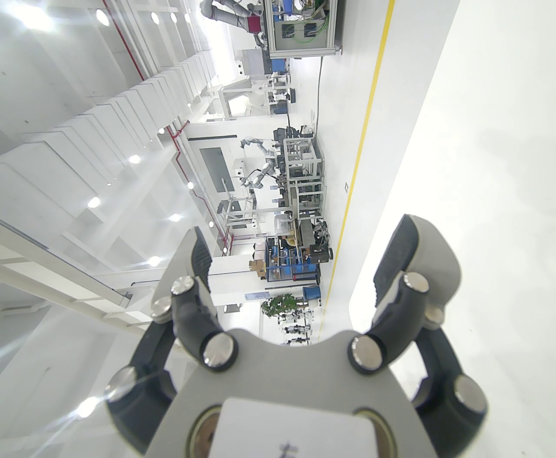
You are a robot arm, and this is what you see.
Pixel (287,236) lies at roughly 497 centimetres from the camera.
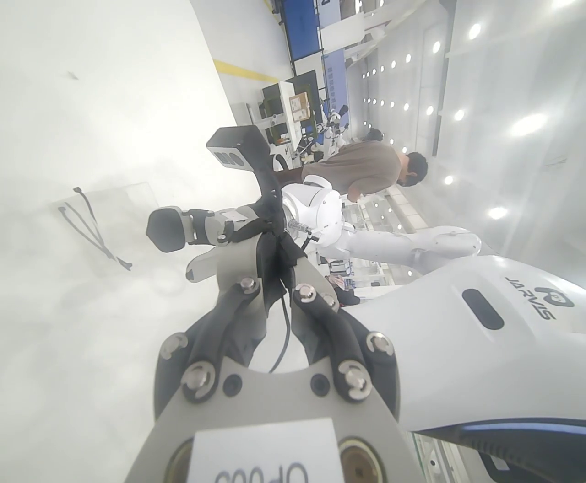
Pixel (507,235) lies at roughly 394 centimetres from the camera.
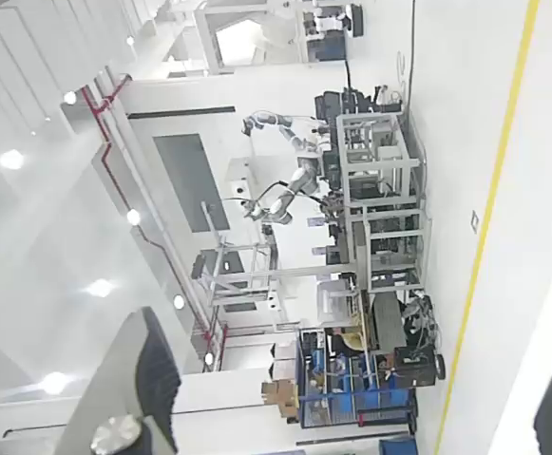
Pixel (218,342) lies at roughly 687 centimetres from the camera.
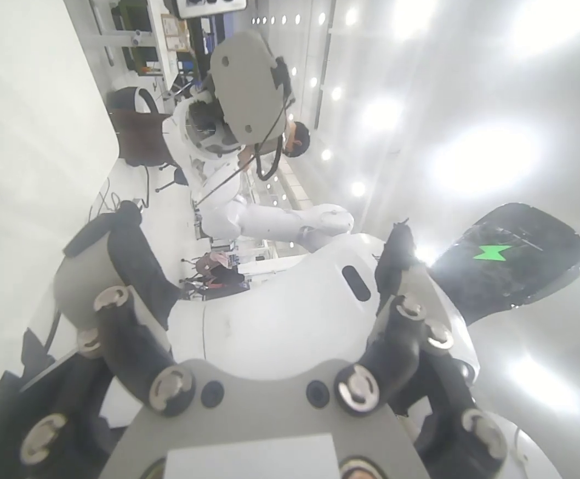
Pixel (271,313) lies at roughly 43 centimetres from the camera.
